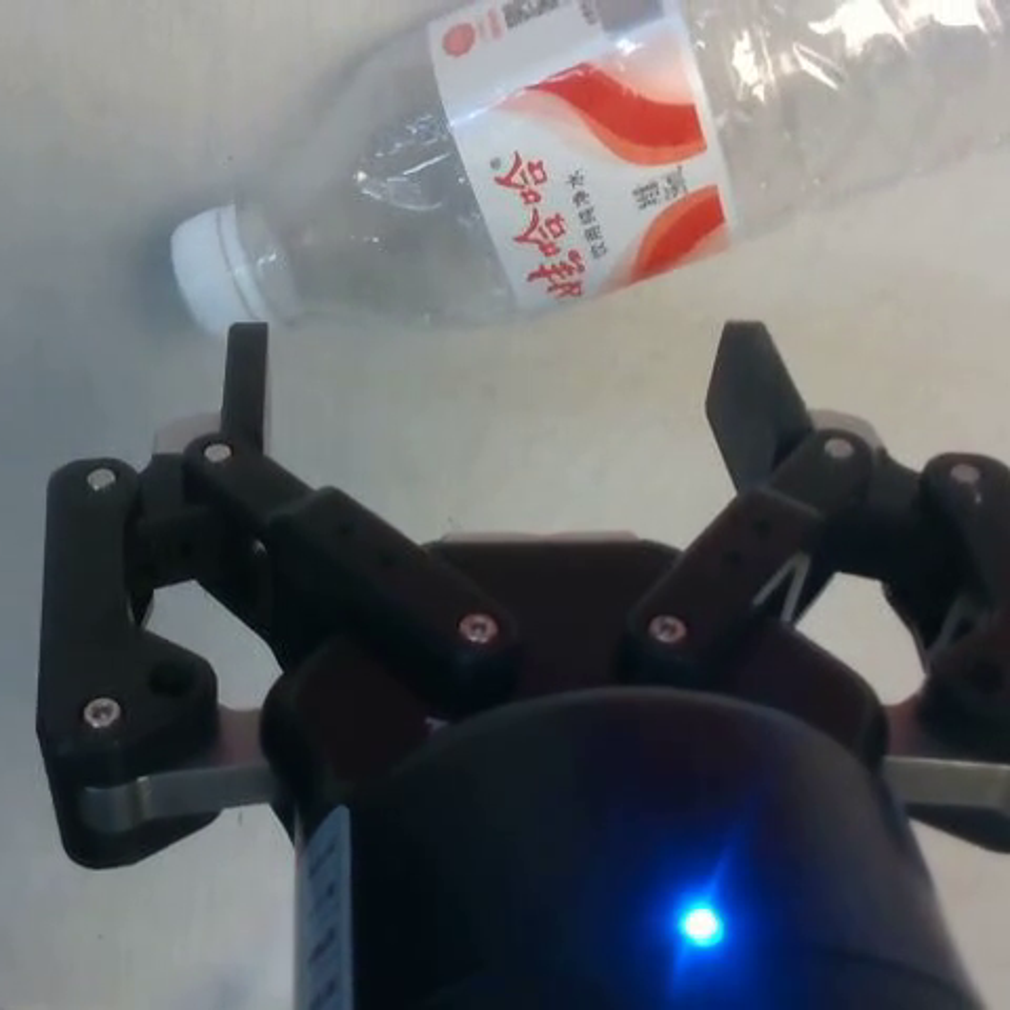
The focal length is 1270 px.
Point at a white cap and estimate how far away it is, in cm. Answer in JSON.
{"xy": [213, 268], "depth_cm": 29.4}
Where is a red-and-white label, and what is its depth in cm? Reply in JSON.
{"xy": [577, 106], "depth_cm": 25.5}
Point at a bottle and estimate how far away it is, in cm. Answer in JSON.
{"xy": [535, 156], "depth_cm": 26.0}
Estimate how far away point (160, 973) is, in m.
0.559
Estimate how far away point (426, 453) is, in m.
0.380
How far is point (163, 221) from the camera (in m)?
0.331
